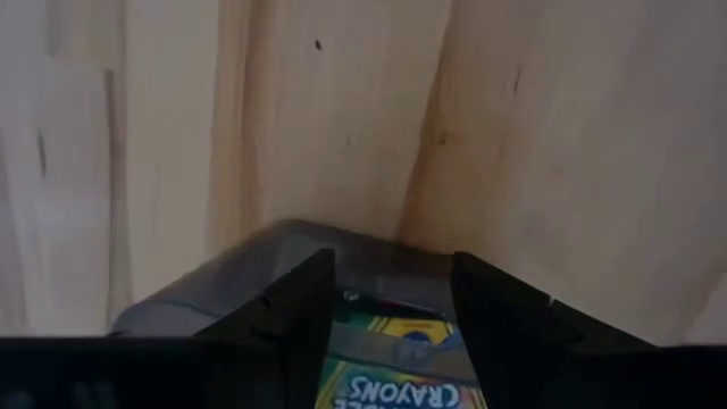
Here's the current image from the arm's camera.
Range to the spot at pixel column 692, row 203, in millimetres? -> 149 millimetres
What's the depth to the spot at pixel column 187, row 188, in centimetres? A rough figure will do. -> 18 centimetres
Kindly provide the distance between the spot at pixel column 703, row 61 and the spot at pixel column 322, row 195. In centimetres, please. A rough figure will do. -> 15 centimetres
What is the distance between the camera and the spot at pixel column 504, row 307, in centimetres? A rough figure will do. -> 7 centimetres
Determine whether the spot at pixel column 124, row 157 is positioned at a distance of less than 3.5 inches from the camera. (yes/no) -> no
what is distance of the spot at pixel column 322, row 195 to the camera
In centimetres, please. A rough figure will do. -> 17 centimetres
